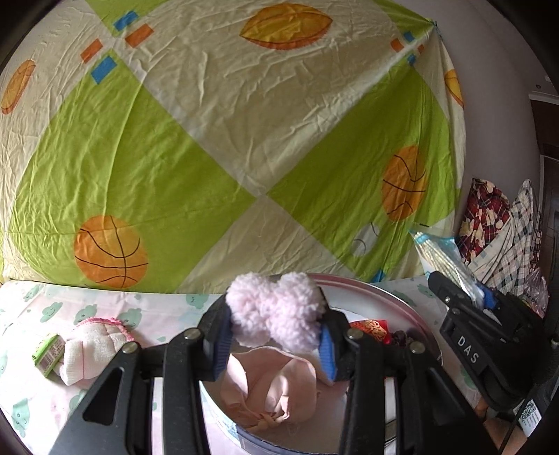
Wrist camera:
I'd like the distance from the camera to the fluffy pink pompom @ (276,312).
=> 8.6 centimetres.
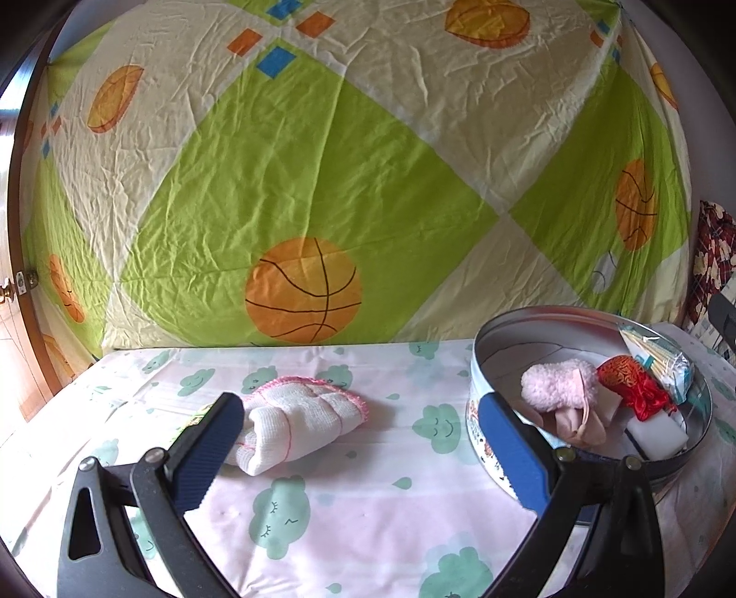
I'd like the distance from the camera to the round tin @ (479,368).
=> 19.7 centimetres.
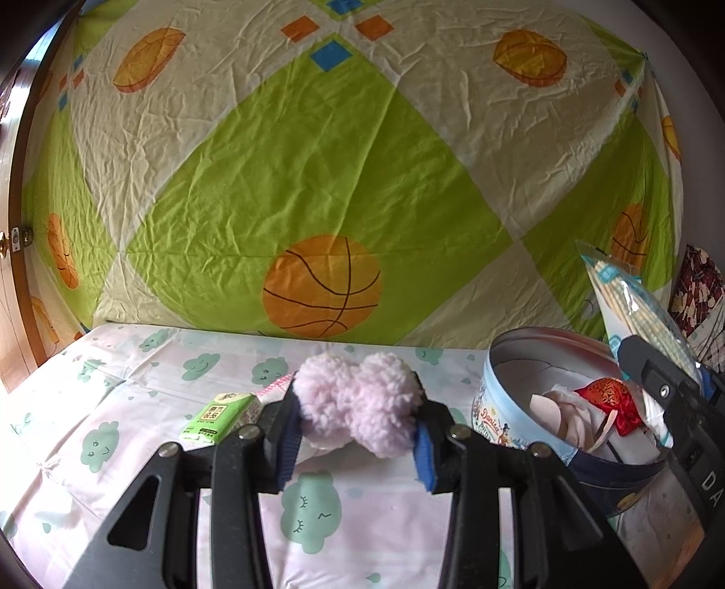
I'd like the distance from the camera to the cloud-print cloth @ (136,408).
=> 21.4 centimetres.
